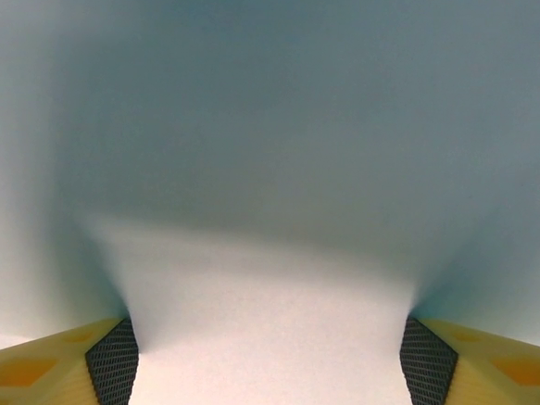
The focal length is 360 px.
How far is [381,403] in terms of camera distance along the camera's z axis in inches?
4.09

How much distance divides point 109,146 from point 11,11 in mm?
27

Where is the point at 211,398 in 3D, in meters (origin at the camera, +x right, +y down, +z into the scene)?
(-0.017, 0.056, 0.103)

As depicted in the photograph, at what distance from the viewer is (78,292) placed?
0.086 meters

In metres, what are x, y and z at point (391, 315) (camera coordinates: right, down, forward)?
(0.030, 0.028, 0.089)

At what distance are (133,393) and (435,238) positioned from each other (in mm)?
91

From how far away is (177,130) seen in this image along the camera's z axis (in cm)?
6.9

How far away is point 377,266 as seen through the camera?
8.3 centimetres

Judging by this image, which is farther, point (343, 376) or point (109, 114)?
point (343, 376)

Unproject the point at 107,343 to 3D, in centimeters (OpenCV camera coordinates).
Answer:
(-3.5, 3.0, 7.7)

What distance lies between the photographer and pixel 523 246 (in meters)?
0.080

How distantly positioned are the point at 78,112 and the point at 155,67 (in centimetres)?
1.8

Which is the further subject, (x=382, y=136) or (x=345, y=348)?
(x=345, y=348)

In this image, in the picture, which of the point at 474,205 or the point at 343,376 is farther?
the point at 343,376

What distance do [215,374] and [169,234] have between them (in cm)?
4.5

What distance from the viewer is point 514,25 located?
6.1 cm

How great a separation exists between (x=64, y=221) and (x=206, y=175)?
0.034m

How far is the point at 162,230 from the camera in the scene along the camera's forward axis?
0.258 feet

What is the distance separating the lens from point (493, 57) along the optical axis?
0.063 metres

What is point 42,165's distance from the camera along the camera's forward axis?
0.072 metres

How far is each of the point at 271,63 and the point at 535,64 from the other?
4.6 cm
